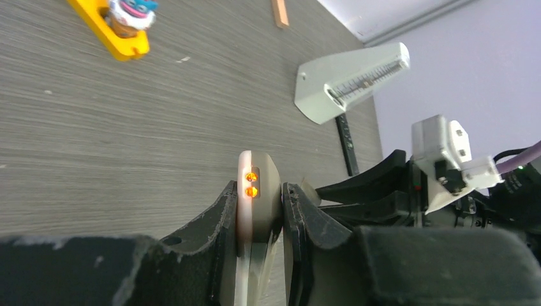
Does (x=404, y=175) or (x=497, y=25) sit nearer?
(x=404, y=175)

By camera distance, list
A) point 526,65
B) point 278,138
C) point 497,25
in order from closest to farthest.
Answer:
point 278,138
point 526,65
point 497,25

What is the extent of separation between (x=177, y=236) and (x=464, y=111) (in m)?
0.879

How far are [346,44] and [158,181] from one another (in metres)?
0.701

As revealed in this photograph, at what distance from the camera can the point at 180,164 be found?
1.070 ft

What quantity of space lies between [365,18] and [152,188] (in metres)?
0.820

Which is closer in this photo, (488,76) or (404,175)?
(404,175)

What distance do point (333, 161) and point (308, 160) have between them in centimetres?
9.7

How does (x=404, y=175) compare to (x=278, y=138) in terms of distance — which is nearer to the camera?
(x=404, y=175)

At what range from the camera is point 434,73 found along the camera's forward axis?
80.7cm

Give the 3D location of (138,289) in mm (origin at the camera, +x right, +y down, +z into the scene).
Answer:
(-15, 16, 32)

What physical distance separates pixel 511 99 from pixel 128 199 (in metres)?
0.867

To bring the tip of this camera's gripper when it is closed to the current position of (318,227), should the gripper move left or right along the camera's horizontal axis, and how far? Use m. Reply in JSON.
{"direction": "right", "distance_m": 0.018}

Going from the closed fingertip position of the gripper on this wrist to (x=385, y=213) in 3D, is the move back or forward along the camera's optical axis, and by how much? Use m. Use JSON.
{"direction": "forward", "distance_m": 0.105}

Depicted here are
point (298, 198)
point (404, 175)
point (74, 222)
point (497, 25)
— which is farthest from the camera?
point (497, 25)

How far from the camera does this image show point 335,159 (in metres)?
0.610

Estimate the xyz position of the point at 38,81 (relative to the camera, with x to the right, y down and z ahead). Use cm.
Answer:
(-20.4, -6.3, 23.9)

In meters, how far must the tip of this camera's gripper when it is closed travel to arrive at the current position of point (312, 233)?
0.073

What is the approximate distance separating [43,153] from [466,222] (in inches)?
15.11

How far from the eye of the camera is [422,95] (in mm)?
820

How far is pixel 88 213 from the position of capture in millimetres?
247

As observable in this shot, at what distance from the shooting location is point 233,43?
0.439 meters

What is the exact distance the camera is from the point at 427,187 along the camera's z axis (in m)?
0.247

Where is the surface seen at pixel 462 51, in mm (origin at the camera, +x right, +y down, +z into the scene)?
(539, -286, 766)

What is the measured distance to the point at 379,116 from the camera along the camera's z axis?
35.30 inches

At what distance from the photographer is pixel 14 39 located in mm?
233

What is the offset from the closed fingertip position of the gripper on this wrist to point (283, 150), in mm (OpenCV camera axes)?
(26, -23, 329)
